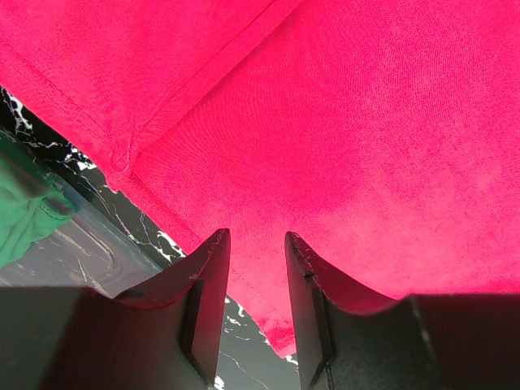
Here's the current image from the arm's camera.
How far from the tips of my gripper is the pink t-shirt near (351, 125)?
(A) 0.066 metres
(B) 0.120 metres
A
